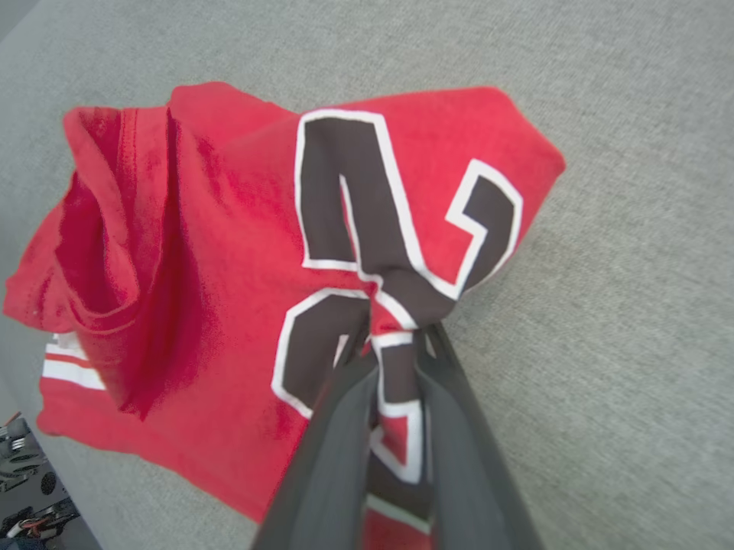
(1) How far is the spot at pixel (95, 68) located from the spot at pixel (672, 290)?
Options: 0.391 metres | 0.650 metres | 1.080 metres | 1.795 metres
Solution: 0.391 metres
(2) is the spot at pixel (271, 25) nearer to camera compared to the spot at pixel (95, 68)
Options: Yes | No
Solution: Yes
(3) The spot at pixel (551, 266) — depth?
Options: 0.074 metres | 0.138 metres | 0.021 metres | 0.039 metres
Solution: 0.138 metres
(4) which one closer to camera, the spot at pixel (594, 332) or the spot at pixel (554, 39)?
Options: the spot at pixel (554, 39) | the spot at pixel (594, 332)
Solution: the spot at pixel (594, 332)
